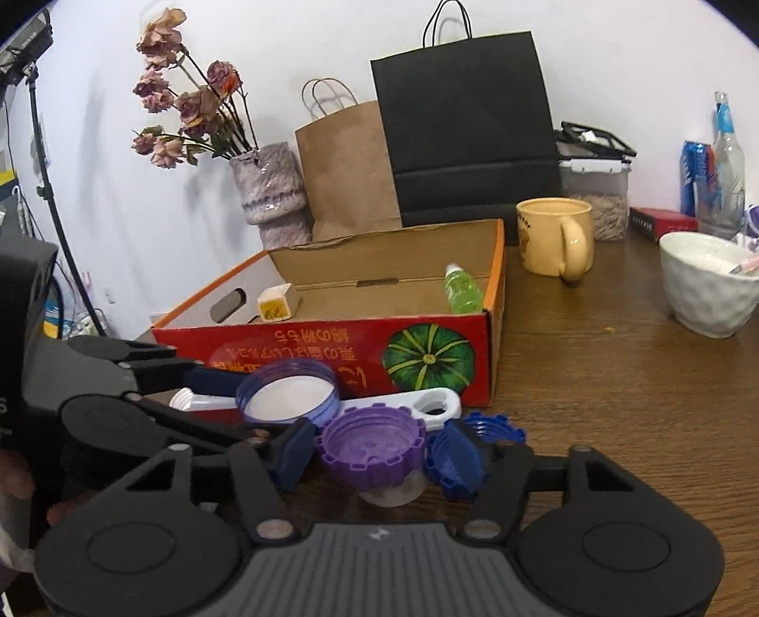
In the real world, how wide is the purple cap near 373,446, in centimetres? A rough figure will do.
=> 5 centimetres.
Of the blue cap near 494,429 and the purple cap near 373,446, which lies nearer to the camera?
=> The purple cap.
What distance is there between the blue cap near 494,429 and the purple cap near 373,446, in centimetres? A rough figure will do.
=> 7 centimetres.
